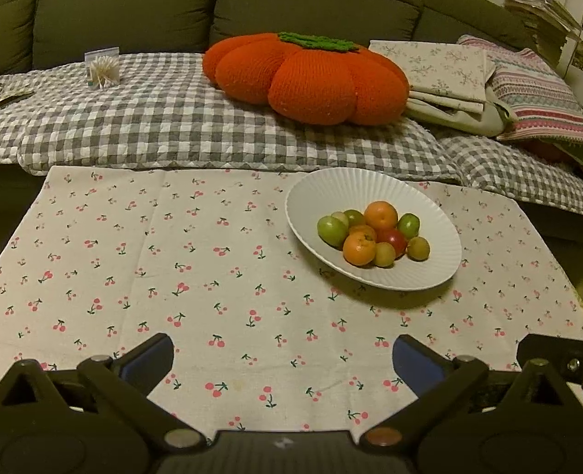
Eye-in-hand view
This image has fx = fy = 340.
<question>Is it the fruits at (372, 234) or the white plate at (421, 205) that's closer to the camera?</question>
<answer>fruits</answer>
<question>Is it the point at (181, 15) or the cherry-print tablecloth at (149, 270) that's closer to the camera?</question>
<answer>cherry-print tablecloth at (149, 270)</answer>
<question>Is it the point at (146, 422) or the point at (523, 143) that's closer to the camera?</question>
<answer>point at (146, 422)</answer>
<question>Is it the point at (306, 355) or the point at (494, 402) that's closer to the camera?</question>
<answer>point at (494, 402)</answer>
